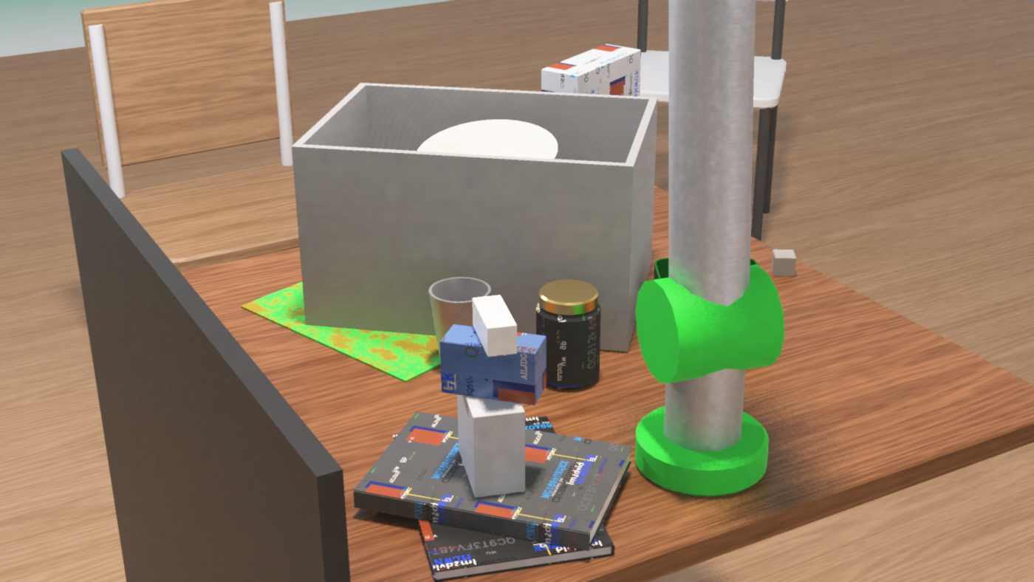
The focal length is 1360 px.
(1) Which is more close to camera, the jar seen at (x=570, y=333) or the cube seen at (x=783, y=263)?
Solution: the jar
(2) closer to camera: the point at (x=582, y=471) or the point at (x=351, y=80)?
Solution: the point at (x=582, y=471)
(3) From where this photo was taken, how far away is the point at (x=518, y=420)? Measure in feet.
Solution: 3.9 feet
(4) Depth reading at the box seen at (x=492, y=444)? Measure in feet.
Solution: 3.9 feet
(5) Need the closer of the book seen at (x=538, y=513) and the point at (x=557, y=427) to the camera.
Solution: the book seen at (x=538, y=513)
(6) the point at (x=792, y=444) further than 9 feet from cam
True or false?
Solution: false
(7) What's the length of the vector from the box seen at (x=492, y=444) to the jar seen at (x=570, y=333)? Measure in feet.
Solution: 0.8 feet
